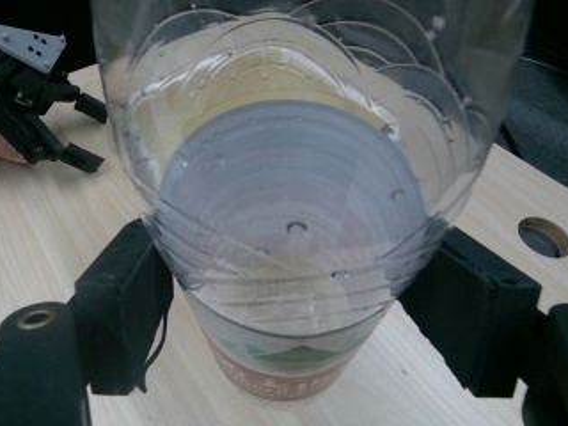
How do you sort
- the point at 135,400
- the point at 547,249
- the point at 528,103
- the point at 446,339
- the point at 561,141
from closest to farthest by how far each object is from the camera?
the point at 446,339 < the point at 135,400 < the point at 547,249 < the point at 561,141 < the point at 528,103

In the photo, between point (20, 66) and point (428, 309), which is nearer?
point (428, 309)

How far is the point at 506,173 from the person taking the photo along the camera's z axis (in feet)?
1.51

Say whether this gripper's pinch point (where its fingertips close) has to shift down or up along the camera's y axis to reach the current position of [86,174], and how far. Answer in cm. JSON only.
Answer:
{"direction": "up", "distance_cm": 4.9}

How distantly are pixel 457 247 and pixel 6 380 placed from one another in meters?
0.08

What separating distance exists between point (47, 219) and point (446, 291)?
15.57 inches

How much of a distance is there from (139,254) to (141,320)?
13 millimetres

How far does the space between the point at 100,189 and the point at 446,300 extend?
0.39 meters

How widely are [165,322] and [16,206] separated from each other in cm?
21.3

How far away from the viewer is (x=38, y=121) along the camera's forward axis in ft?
1.19

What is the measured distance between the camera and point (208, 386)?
0.29 metres

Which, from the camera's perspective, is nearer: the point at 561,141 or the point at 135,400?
the point at 135,400

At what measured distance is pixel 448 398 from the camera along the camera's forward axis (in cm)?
30.4

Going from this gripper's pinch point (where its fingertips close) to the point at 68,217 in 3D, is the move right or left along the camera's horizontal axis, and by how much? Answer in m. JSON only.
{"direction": "left", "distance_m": 0.218}

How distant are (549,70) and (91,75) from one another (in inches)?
76.30

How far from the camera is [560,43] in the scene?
1810 millimetres

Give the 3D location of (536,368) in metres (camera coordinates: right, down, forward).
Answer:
(0.045, 0.028, 0.072)

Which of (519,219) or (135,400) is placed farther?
(519,219)

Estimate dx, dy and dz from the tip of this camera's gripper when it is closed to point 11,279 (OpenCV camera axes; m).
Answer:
(-0.246, 0.054, 0.215)

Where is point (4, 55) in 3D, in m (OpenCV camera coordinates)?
(-0.266, -0.150, 0.344)

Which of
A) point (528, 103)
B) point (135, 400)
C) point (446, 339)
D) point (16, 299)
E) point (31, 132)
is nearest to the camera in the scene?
point (446, 339)

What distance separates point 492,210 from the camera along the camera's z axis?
0.42 meters

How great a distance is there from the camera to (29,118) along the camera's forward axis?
1.176 feet

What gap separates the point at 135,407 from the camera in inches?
10.90

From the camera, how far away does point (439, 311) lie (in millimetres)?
89

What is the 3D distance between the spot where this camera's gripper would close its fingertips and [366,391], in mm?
237

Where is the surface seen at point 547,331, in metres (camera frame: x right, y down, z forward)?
(0.045, 0.020, 0.070)
